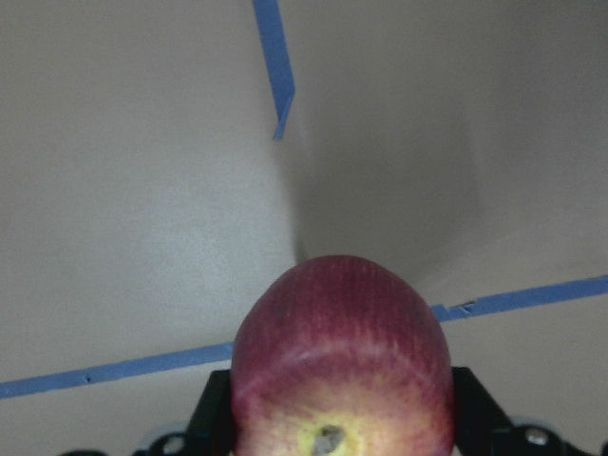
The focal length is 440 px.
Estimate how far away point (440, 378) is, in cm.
13.0
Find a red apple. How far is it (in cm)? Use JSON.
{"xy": [343, 370], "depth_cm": 12.3}
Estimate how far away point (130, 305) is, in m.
0.22
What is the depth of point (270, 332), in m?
0.13
